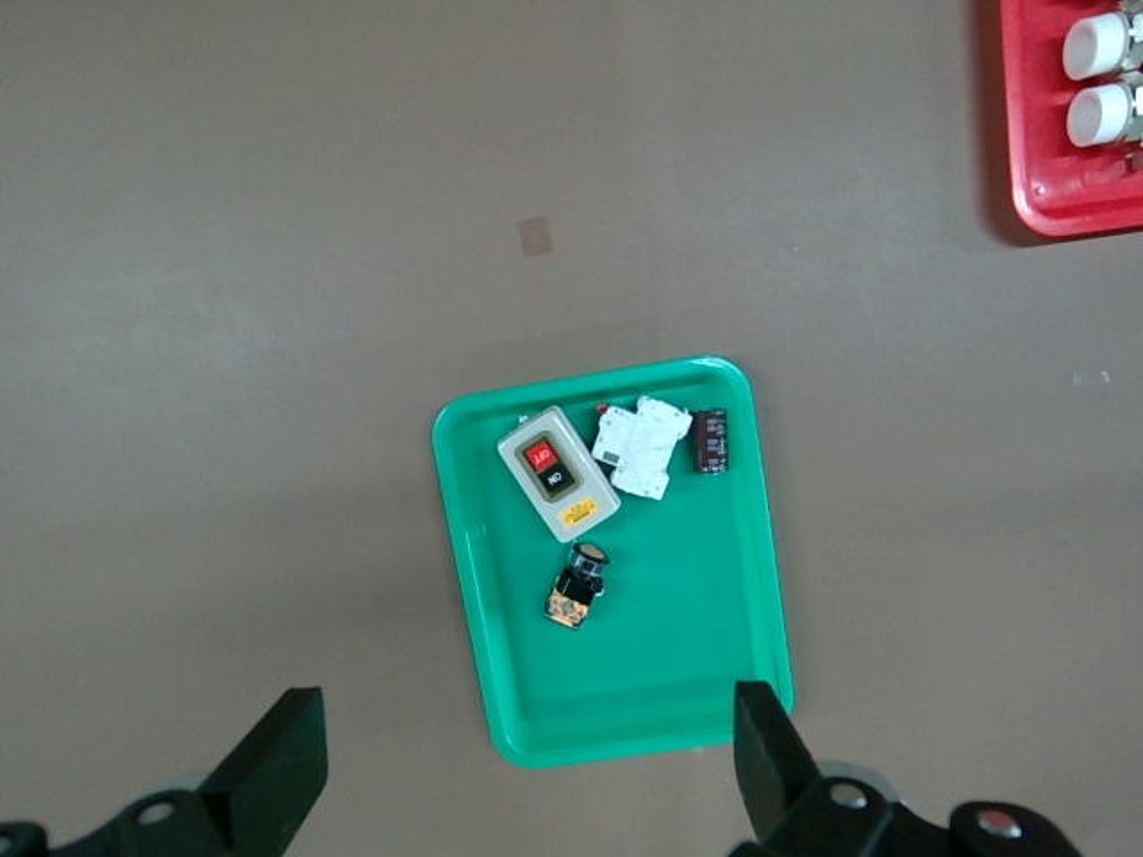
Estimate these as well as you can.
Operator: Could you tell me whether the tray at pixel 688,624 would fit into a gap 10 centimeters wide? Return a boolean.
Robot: False
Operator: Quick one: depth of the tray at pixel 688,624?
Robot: 60.7 centimeters
